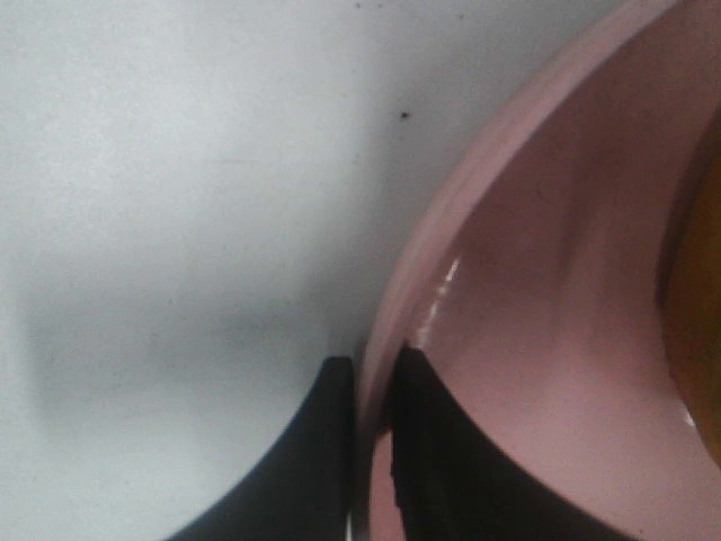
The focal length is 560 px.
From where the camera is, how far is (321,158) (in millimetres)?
107

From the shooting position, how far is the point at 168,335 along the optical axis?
0.115 metres

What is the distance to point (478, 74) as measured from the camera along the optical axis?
10.6 centimetres

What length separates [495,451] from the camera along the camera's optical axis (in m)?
0.084

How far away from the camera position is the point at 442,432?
87 millimetres

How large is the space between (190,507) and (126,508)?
1.4 centimetres

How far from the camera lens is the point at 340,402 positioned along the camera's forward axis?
0.096m

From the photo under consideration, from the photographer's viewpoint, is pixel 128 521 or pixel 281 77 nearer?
pixel 281 77

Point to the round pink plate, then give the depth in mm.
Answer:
(531, 283), 111 mm

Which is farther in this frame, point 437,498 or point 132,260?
point 132,260

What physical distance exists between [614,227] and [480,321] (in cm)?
3.2

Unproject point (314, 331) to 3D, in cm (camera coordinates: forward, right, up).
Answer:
(11.9, -1.0, -1.8)

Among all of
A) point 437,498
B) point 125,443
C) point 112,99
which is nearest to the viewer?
point 437,498

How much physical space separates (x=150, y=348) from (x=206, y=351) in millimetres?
11

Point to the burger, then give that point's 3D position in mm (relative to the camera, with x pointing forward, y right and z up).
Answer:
(701, 292), at (113, 67, -9)

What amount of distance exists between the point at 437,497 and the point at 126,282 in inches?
2.81

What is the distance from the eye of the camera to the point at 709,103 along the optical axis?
4.18 inches

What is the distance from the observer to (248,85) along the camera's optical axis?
0.330ft

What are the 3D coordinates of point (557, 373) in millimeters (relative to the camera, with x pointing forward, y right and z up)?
(120, 42, -26)
